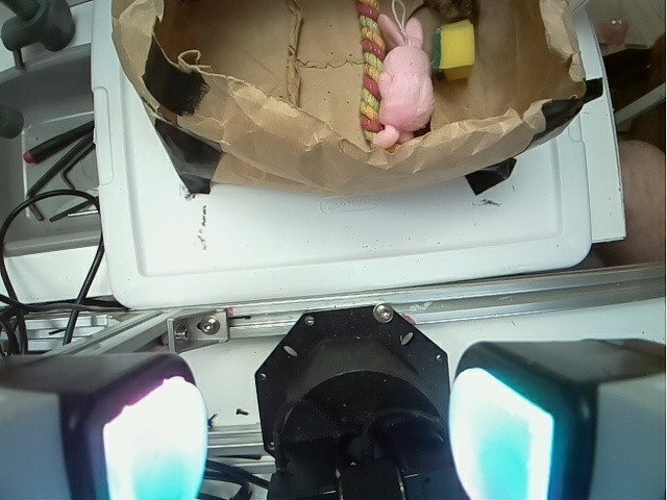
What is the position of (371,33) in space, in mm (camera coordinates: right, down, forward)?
(48, -195, 294)

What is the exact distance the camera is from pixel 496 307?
1.062ft

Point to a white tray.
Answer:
(344, 251)

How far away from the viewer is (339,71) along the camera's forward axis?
300mm

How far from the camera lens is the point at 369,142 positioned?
0.974ft

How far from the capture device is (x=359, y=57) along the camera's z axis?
0.984ft

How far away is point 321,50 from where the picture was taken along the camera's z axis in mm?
301

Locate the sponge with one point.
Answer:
(455,49)

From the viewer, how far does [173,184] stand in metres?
0.325

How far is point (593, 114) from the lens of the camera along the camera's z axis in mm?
314

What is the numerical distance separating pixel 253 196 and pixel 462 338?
9.46 inches

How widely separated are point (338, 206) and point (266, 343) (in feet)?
0.489

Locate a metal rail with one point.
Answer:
[417,306]

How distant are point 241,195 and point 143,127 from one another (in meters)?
0.121

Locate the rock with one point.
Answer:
[455, 9]

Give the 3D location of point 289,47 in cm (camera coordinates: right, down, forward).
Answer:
(-2.4, -18.3, 29.6)

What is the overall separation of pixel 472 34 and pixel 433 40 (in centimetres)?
3.4

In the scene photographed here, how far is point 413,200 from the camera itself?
1.042 ft
